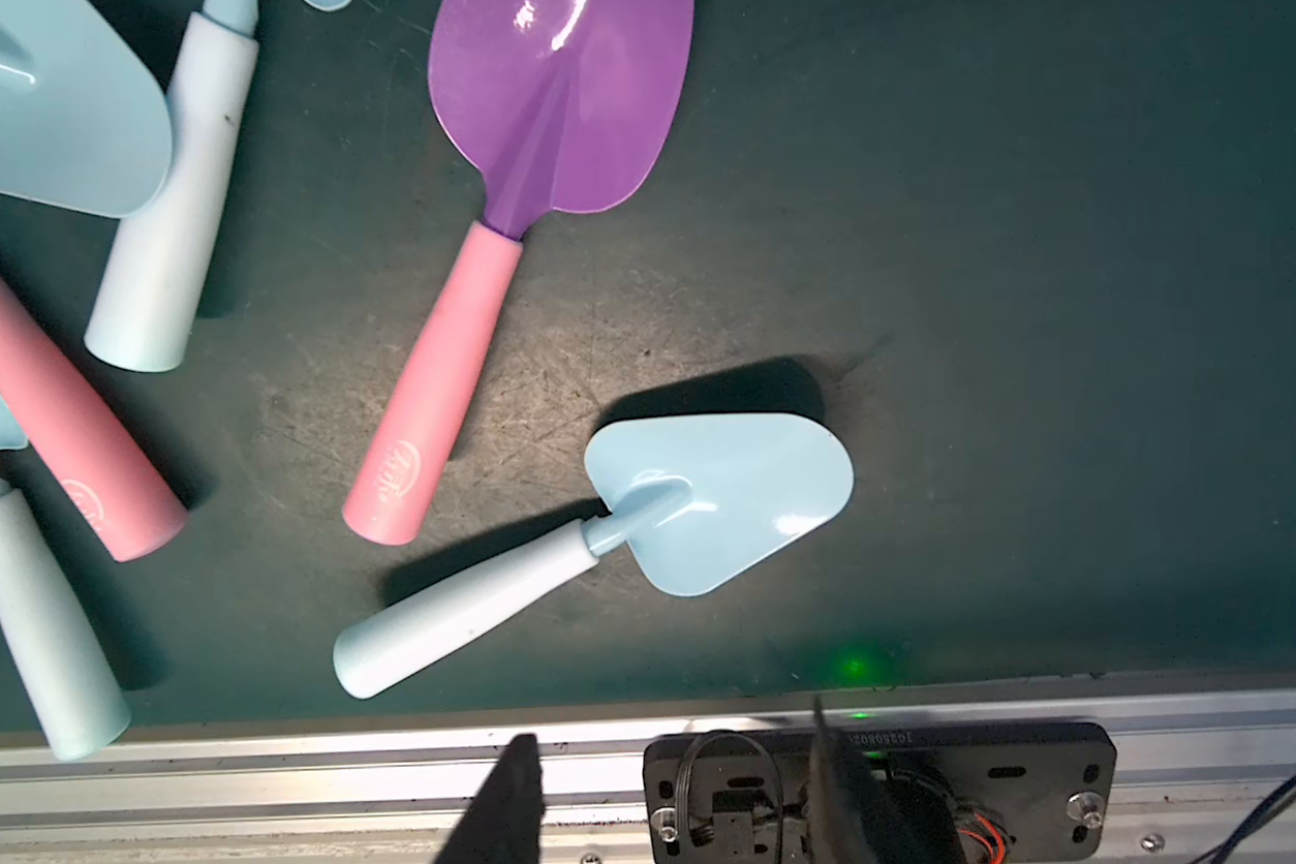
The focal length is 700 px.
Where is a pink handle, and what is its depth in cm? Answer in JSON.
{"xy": [398, 479], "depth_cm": 22.5}
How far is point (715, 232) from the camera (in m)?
0.23
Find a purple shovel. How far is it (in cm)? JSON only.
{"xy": [563, 22], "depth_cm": 20.0}
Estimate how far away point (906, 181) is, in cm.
22.0
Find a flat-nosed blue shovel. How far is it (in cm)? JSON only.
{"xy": [714, 487], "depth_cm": 24.4}
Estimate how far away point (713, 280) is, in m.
0.23
